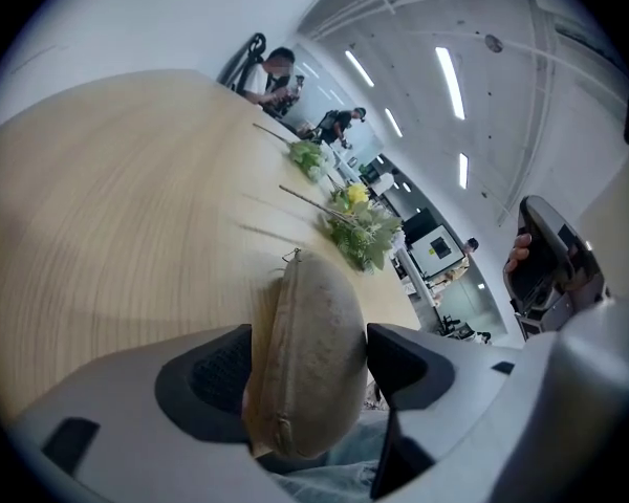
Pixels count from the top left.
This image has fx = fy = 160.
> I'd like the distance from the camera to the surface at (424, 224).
1.63 metres
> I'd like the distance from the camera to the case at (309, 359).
0.07 metres
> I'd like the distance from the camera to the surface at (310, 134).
2.42 metres
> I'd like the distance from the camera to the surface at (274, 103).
1.27 metres
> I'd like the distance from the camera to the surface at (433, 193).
3.97 metres
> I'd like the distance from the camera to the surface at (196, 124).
0.19 metres
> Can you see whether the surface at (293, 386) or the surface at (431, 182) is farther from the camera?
the surface at (431, 182)
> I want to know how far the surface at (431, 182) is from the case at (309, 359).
5.64 metres
